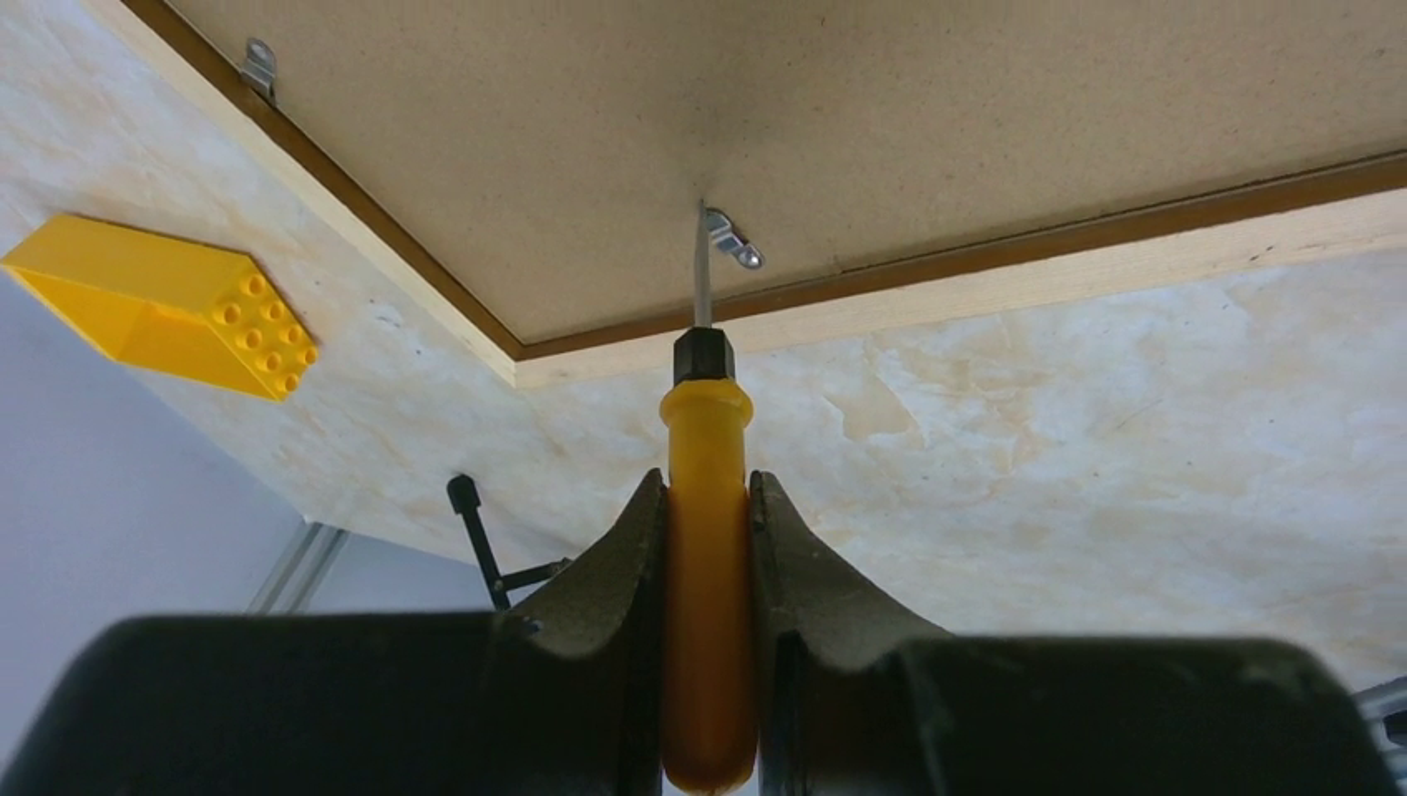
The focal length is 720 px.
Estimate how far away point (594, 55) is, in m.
0.161
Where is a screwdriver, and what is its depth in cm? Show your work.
Location: (705, 407)
Opposite edges: (667, 498), (745, 498)
Span in pixels = 745 - 667 = 78 px
Real span ~ 1.4 cm
Distance = focal length * real span / span in pixels = 720 * 1.4 / 78 = 12.9 cm
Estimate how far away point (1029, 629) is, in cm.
38.1
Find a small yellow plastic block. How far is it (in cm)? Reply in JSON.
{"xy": [173, 305], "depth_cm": 27.6}
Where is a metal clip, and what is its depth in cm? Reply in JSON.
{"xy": [725, 236], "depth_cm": 19.1}
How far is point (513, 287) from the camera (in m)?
0.240
